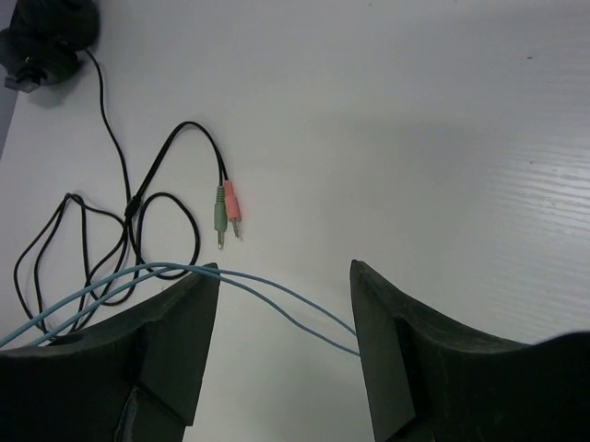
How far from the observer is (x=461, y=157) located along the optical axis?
188 mm

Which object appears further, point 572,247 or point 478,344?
point 572,247

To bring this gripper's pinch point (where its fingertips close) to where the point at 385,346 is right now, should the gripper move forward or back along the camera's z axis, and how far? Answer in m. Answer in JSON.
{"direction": "back", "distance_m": 0.059}

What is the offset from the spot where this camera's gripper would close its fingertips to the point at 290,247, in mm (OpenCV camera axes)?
(1, -4, 88)

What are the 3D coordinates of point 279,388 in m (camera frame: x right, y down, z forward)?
(-0.011, 0.102, 0.226)

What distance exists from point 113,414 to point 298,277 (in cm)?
16.9

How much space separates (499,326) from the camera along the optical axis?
0.553 ft

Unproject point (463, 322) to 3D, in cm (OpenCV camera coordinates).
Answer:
(8.1, 4.8, 17.7)

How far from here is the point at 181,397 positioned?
100 millimetres

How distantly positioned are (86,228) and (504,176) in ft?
1.25

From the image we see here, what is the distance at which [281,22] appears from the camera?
10.67 inches

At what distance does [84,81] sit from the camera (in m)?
0.43

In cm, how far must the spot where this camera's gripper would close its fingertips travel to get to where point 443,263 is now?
8.8

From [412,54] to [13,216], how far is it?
52.7 centimetres

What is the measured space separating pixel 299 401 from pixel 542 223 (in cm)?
16.3

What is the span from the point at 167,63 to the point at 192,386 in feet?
1.05

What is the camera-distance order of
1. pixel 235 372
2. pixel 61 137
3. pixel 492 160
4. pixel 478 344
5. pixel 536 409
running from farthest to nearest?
pixel 61 137, pixel 235 372, pixel 492 160, pixel 478 344, pixel 536 409

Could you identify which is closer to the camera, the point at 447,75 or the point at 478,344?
the point at 478,344

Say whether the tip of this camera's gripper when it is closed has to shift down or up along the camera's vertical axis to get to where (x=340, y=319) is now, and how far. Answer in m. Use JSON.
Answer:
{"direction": "down", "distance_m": 0.037}

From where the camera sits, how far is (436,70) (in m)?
0.20

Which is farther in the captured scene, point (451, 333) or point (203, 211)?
point (203, 211)

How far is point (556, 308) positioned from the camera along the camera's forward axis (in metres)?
0.16

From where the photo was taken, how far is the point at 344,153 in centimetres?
22.6

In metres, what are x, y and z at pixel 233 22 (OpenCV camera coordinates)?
(-0.052, -0.167, 0.300)

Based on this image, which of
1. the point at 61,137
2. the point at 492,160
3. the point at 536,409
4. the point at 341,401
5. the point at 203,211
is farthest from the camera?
the point at 61,137

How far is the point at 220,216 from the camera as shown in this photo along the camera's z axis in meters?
0.27
